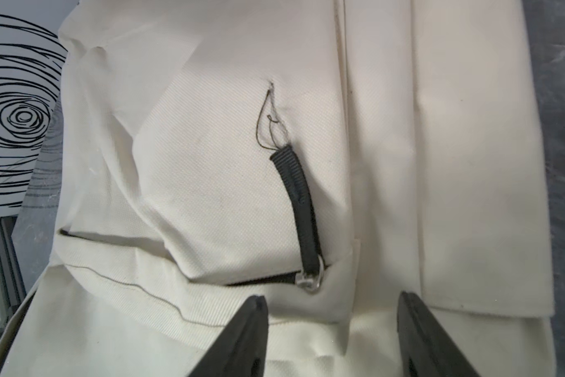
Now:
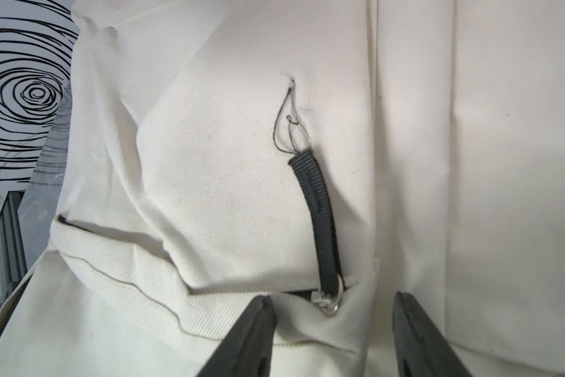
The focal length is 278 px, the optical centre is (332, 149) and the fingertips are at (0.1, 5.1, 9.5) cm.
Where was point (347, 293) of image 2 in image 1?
[327, 270]
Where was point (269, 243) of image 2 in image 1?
[256, 232]
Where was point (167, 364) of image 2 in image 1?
[173, 355]
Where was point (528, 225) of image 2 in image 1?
[484, 194]
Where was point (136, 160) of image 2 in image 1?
[132, 169]
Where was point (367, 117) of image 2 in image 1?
[340, 110]
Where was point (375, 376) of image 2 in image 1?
[359, 341]
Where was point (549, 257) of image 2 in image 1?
[502, 220]
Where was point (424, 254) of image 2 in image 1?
[399, 231]
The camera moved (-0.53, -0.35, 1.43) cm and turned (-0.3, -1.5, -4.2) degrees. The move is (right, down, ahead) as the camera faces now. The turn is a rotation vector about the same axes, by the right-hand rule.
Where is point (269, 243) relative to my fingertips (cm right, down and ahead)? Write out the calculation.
In image 1: (256, 232)
Lens distortion: small
Without the rotation = (256, 232) rotated by (0.3, 1.5, 4.2) degrees = (258, 224)
Parallax in y = 224 - 243 = -19 px
Pixels from centre = 224 - 149 = 75 px
Depth = (focal length · move down - pixels from centre · move ahead) / parallax = (278 · (-0.35) - 75 · 1.43) / (-19) = (-97.3 - 107.25) / (-19) = -204.55 / (-19) = 10.8 cm
Right of the camera ≈ -2.4 cm
Down from the camera ≈ 3.4 cm
Offset = (right, down, depth) - fingertips = (-2.4, 3.4, 10.8) - (0.1, 5.1, 9.5) = (-2.5, -1.7, 1.3) cm
If I closed now, would that point be between the fingertips? no
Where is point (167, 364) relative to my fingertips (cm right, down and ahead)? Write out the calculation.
In image 1: (173, 355)
Lens distortion: small
Without the rotation = (173, 355) rotated by (0.3, 1.5, 4.2) degrees = (169, 338)
Parallax in y = 338 - 364 = -26 px
Pixels from centre = 338 - 149 = 189 px
Depth = (focal length · move down - pixels from centre · move ahead) / parallax = (278 · (-0.35) - 189 · 1.43) / (-26) = (-97.3 - 270.27) / (-26) = -367.57 / (-26) = 14.1 cm
Right of the camera ≈ -8.4 cm
Down from the camera ≈ 10.2 cm
Offset = (right, down, depth) - fingertips = (-8.4, 10.2, 14.1) - (0.1, 5.1, 9.5) = (-8.5, 5.1, 4.6) cm
If I closed now, would that point be between the fingertips? no
